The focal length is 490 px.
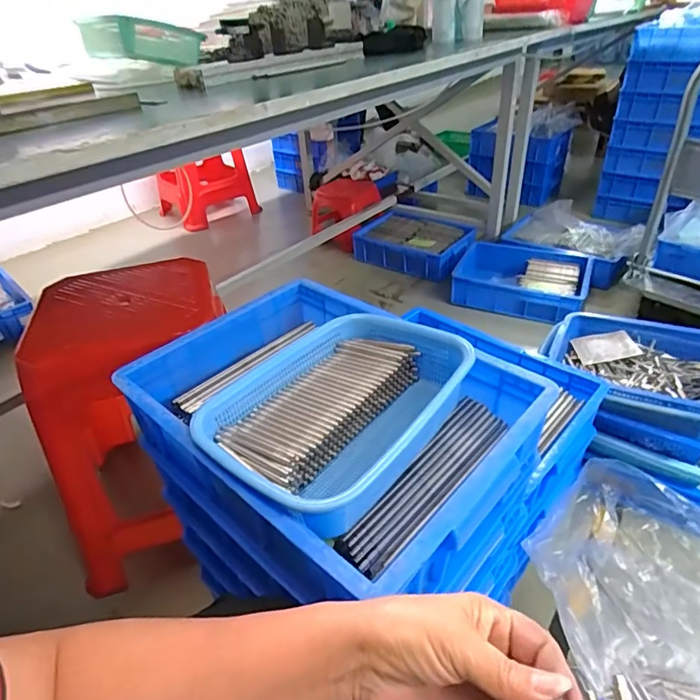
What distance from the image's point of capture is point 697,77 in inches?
41.33

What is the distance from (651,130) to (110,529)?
2.21 m

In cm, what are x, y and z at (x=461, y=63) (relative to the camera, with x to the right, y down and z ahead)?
(25.9, -66.7, 113.1)

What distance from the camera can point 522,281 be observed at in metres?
1.62

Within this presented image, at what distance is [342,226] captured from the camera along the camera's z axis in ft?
6.20

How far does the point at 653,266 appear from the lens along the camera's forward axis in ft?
4.52

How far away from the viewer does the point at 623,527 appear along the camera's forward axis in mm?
902

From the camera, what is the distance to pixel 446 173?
7.949ft

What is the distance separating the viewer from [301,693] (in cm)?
27.7

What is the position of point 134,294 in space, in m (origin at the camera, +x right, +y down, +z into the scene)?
(-0.353, -0.090, 0.795)

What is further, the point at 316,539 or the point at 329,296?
the point at 329,296

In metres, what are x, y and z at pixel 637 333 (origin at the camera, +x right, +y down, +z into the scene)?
(0.588, -0.034, 0.994)

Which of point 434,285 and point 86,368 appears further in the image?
point 434,285

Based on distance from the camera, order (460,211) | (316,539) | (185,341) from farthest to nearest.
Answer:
1. (460,211)
2. (185,341)
3. (316,539)

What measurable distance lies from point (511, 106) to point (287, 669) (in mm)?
1815

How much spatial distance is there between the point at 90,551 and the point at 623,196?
220.3 cm

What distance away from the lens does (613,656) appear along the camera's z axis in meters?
0.72

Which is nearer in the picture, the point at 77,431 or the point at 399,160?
the point at 77,431

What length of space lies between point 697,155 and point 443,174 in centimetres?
136.7

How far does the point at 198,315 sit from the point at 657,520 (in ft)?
2.89

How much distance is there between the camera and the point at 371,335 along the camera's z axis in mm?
627

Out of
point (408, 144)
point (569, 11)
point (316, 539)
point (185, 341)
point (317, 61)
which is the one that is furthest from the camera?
point (408, 144)

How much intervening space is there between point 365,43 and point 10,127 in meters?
0.93
